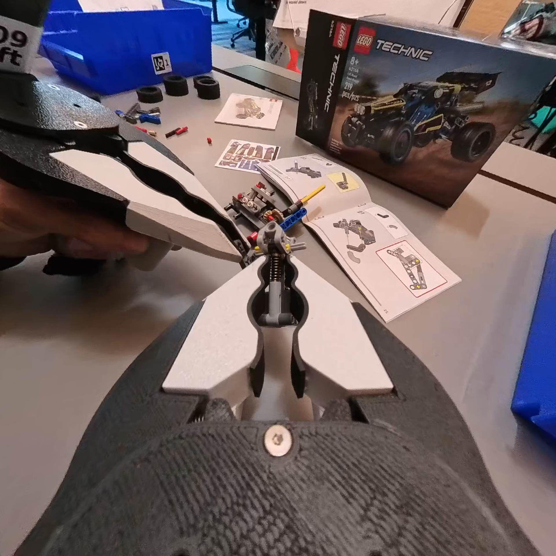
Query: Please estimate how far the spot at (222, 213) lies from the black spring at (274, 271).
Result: About 5.1 cm.
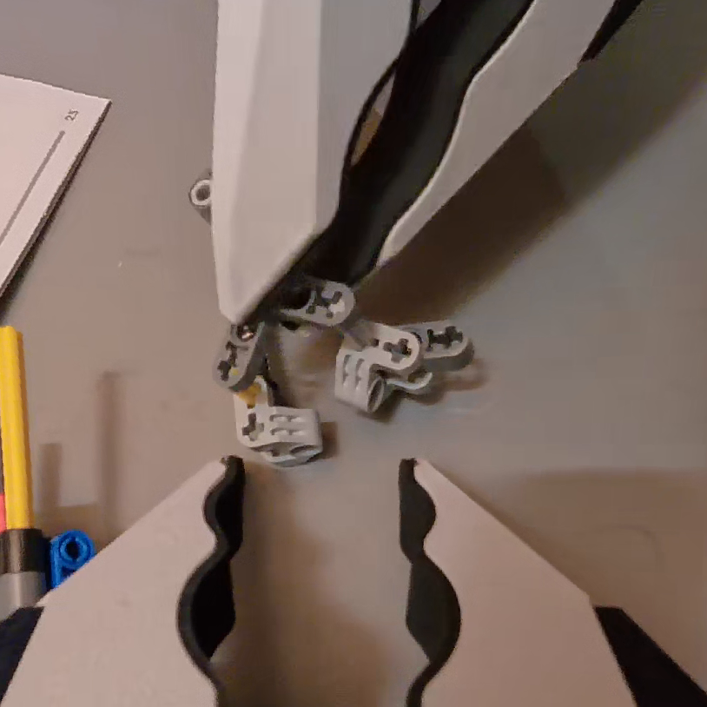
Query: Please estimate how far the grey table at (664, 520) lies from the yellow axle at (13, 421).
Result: About 13.3 cm.
